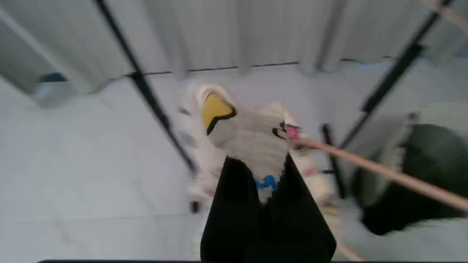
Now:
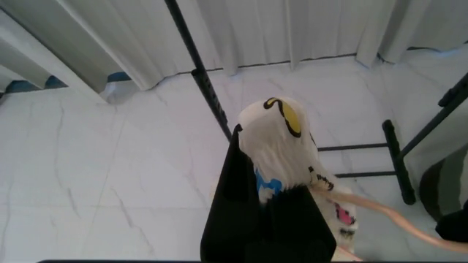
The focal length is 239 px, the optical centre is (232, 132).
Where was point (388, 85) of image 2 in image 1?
[325, 92]
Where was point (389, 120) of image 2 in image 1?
[325, 124]
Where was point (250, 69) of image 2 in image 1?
[199, 73]
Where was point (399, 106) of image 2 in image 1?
[334, 111]
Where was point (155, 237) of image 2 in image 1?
[96, 250]
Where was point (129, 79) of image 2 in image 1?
[65, 80]
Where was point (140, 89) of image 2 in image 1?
[79, 91]
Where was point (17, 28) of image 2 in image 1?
out of view
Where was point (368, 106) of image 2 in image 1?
[308, 111]
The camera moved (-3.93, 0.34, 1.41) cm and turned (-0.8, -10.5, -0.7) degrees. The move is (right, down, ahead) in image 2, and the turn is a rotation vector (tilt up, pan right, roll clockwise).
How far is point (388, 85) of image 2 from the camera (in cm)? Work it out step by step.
In image 1: (325, 92)
Lens distortion: small
With the camera's turn undone = (325, 92) rotated by (0.8, 10.5, 0.7) degrees = (381, 86)
Disparity in x = 381 - 388 = -7 px, too small to triangulate
Estimated depth ≈ 130.1 cm
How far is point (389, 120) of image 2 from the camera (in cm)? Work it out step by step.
In image 1: (325, 124)
Lens distortion: small
With the camera's turn undone = (325, 124) rotated by (0.8, 10.5, 0.7) degrees = (380, 121)
Disparity in x = 380 - 389 = -9 px, too small to triangulate
Estimated depth ≈ 116.8 cm
